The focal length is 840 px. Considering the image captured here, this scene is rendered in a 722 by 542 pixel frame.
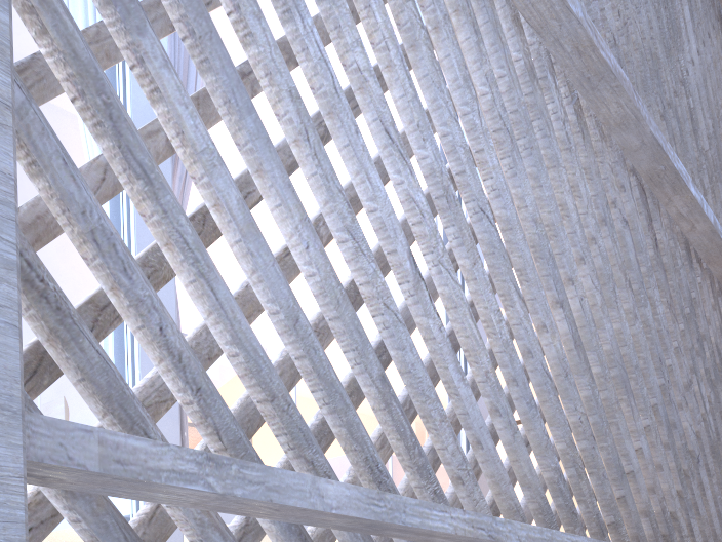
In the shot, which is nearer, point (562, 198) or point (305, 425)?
point (305, 425)

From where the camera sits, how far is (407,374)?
104 cm

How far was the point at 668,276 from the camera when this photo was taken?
6.66ft

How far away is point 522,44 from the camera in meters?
1.51

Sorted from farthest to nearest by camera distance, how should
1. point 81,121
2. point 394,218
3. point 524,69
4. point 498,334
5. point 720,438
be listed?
point 81,121 > point 720,438 > point 524,69 > point 498,334 > point 394,218

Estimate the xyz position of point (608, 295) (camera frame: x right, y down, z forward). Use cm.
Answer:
(46, 4, 167)

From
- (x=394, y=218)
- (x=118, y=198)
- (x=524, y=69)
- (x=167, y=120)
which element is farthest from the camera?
(x=118, y=198)

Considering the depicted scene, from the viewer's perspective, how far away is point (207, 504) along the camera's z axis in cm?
66

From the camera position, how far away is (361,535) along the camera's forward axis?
87 cm

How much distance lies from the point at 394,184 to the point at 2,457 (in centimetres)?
76

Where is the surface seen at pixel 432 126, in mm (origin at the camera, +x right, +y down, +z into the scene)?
(100, -181, 1335)

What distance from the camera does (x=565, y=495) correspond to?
132 centimetres

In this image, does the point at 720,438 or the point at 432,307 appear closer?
the point at 432,307

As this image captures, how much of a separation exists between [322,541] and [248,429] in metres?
0.15

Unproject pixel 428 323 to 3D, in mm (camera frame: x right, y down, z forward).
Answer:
(81, 59, 1098)

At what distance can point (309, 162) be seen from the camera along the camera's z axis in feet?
3.23

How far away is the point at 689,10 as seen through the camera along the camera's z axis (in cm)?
252

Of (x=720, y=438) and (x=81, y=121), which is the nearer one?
(x=720, y=438)

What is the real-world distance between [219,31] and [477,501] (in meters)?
4.14

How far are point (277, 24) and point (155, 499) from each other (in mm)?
4435

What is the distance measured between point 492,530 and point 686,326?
1.30 m

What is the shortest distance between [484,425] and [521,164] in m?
0.44

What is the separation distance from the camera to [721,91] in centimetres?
270
